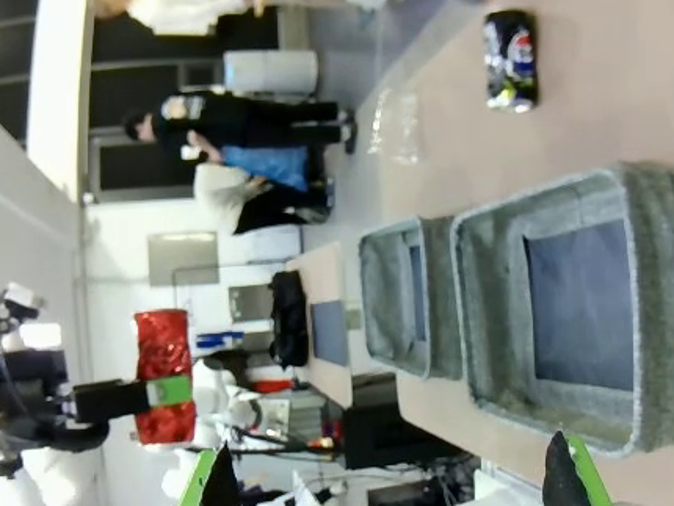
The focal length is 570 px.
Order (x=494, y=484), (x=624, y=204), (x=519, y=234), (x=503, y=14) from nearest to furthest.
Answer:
(x=624, y=204)
(x=503, y=14)
(x=519, y=234)
(x=494, y=484)

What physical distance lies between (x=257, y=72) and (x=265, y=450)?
3.48m

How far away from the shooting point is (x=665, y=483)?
1.359 ft

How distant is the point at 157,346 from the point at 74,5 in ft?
20.90

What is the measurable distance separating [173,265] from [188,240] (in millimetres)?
307

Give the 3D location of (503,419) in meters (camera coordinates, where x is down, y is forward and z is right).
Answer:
(0.169, 0.557, 0.172)

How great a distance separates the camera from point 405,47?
3268mm

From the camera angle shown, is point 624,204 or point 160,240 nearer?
point 624,204

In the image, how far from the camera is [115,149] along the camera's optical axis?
5.80 m

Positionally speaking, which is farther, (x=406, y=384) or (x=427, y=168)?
(x=406, y=384)

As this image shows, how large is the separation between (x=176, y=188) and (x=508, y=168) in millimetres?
5575

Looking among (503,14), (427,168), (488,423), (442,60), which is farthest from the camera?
(427,168)

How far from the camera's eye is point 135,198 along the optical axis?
579.7 cm

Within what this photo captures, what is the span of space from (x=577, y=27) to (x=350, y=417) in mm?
1646

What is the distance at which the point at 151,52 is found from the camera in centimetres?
592.9

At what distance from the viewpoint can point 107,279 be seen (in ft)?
18.66

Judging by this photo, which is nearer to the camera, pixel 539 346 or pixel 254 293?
pixel 539 346

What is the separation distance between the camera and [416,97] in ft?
3.04

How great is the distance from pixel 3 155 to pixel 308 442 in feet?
9.81

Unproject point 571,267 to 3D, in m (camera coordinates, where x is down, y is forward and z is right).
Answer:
(0.011, 0.548, 0.236)

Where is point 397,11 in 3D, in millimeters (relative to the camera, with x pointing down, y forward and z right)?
(-1494, 3330, 366)

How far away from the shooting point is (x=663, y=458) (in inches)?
16.46

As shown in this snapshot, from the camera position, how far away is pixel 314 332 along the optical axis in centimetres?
236.6
